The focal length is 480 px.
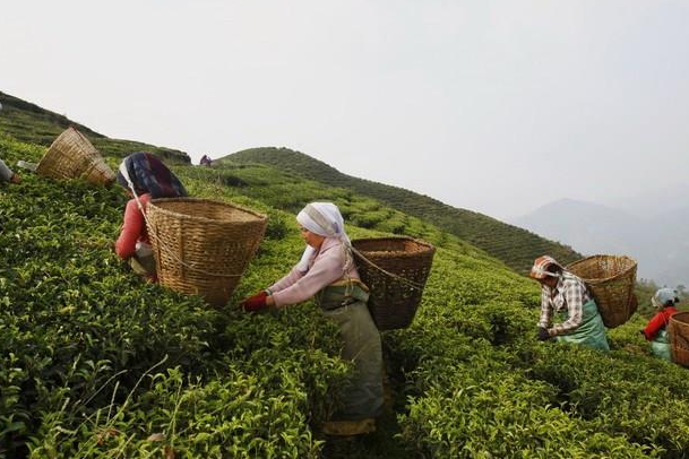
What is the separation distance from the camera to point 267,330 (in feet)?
11.7

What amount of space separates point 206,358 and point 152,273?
1.06 meters

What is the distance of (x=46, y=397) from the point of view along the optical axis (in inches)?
86.0

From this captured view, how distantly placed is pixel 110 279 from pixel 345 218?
539 inches

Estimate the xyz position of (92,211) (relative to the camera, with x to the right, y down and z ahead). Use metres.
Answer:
(-2.72, -0.16, 5.62)

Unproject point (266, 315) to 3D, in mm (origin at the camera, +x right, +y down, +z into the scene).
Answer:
(-607, 709, 3894)

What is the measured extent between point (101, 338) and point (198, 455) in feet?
3.43

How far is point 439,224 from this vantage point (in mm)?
31672

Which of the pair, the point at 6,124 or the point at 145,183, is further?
the point at 6,124

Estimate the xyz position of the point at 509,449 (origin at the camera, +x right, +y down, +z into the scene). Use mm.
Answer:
(957, 1271, 2587)

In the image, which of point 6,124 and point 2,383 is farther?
point 6,124

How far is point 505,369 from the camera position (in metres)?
3.87

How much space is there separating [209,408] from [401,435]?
1487mm

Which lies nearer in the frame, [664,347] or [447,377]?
[447,377]

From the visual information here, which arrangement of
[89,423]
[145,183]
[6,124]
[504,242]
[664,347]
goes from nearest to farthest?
[89,423] < [145,183] < [664,347] < [6,124] < [504,242]

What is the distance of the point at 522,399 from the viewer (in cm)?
320

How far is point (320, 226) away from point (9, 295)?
1.96 meters

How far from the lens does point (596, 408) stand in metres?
3.47

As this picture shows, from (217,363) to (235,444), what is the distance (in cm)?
105

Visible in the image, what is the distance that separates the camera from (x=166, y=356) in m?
2.73

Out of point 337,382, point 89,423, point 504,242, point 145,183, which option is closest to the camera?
point 89,423

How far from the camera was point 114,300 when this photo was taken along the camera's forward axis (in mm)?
3132

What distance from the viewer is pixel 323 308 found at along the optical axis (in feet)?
13.1
